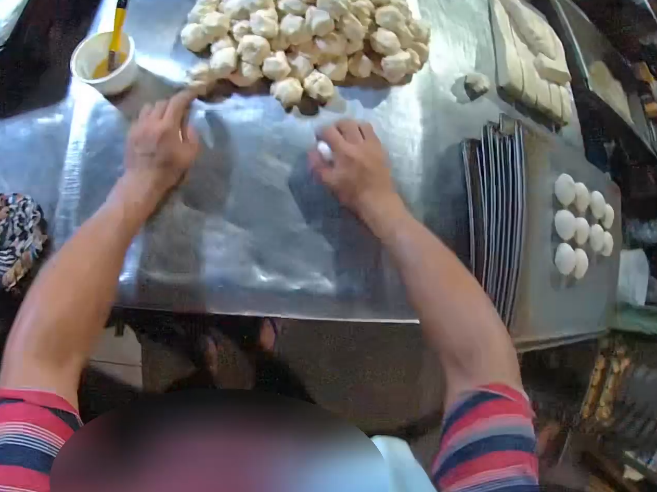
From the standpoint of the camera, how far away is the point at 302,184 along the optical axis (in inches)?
18.24

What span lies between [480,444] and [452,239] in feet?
1.179

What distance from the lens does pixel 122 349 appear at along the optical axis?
3.686 feet

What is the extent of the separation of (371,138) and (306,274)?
0.698 feet

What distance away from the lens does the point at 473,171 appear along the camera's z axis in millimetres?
523

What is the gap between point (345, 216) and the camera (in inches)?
18.64

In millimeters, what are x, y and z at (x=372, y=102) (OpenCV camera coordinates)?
(86, -244, 506)

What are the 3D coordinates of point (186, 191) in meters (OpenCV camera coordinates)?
(-0.201, -0.082, 0.421)

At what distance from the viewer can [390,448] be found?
19.2cm

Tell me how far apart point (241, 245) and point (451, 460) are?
14.59 inches

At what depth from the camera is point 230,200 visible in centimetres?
43.9

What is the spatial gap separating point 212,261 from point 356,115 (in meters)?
0.323

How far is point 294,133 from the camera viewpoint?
1.493 feet

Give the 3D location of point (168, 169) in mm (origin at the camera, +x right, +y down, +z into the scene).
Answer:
(-201, -102, 365)

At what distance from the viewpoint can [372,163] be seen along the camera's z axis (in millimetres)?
419

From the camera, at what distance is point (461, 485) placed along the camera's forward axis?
0.181 meters
